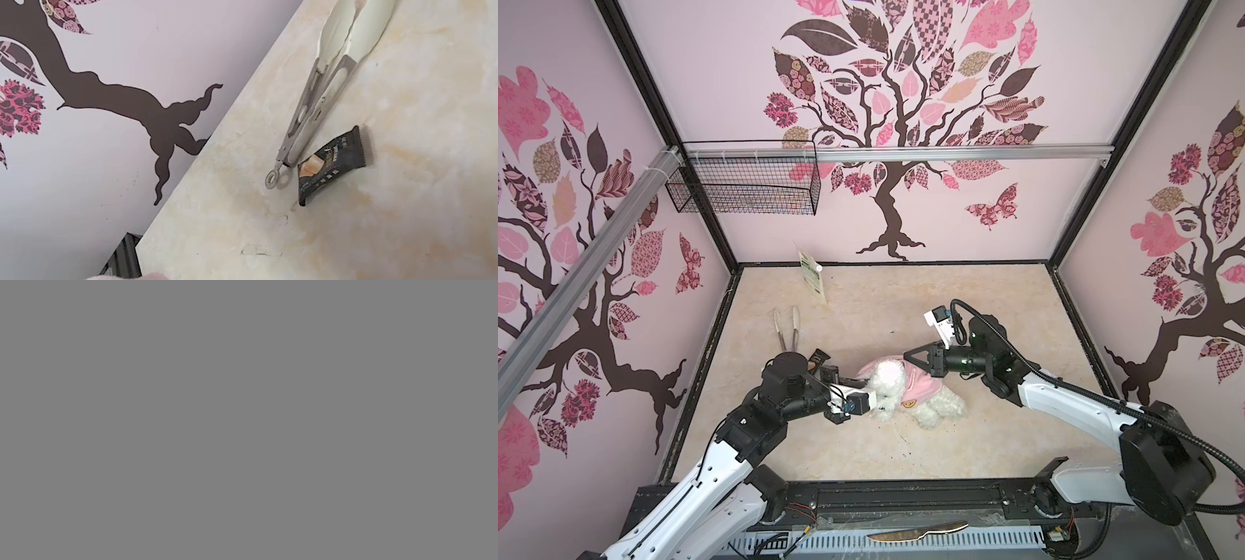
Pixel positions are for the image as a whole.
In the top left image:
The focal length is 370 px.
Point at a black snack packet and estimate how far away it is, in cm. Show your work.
Position in the image: (331, 161)
Edges: (298, 186), (362, 143)
Apparent size = sqrt((362 - 298)**2 + (186 - 143)**2) = 77 px
Physical size ~ 7.7 cm
Depth = focal length * physical size / apparent size = 370 * 7.7 / 77 = 37.0 cm
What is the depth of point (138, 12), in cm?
60.2
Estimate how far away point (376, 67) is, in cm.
41.6
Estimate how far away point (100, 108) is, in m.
0.635
